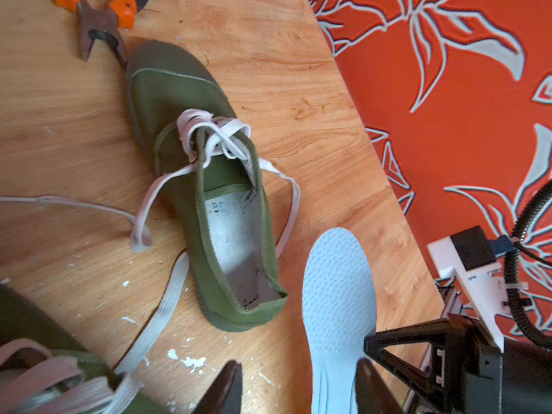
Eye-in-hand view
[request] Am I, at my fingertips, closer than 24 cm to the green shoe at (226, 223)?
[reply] yes
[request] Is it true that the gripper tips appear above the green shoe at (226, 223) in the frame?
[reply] no
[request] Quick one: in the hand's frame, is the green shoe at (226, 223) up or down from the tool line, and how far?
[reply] down by 3.0 cm
